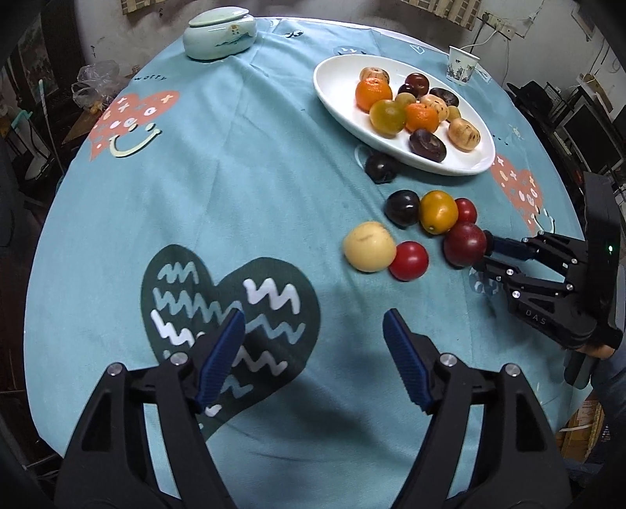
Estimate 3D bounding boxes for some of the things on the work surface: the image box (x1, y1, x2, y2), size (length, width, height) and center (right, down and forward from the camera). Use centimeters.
- pale yellow round fruit: [343, 222, 396, 273], [3.4, 3.1, 3.1], [3.9, -0.1, 17.1] cm
- red cherry tomato: [389, 241, 429, 282], [2.9, 2.6, 2.1], [7.3, 0.8, 17.8] cm

